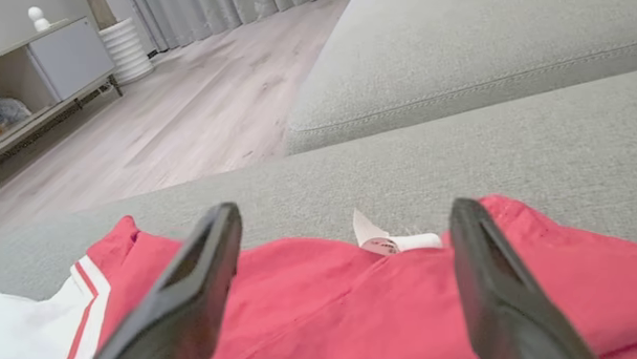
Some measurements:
As seen in the photo, which lies farther from the camera: the spot at [436, 267] or the spot at [630, 173]?
The spot at [630, 173] is further.
Find the depth of the spot at [176, 157].
That's 1812 millimetres.
Where along the depth axis is the spot at [570, 284], counting from the camera?
Approximately 170 millimetres.
what is distance between the spot at [630, 173] and the spot at [407, 294]
Roughly 153 millimetres.
Guess how far the spot at [407, 294] is from the lens.
Roughly 188 millimetres.
Is the spot at [7, 34] less than 5000 millimetres away from where the picture was taken?
Yes
Is the gap between the camera and the spot at [615, 346] smaller than 300 millimetres?
Yes
what is distance between the spot at [615, 346] and the spot at [436, 267]
Straight line: 63 millimetres.
